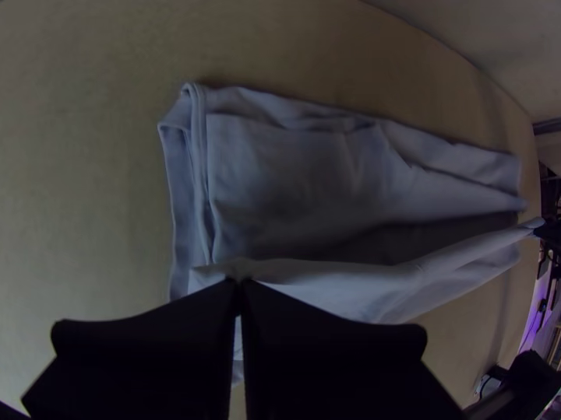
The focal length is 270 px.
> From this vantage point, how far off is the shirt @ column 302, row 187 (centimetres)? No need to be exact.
About 21 cm from the camera.
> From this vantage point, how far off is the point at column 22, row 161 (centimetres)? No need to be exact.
About 15 cm from the camera.
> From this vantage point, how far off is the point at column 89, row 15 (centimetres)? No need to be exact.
About 16 cm from the camera.
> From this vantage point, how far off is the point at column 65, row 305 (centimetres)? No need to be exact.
About 16 cm from the camera.
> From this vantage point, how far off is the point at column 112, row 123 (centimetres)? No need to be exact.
About 18 cm from the camera.
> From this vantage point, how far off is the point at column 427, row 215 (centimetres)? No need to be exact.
About 27 cm from the camera.
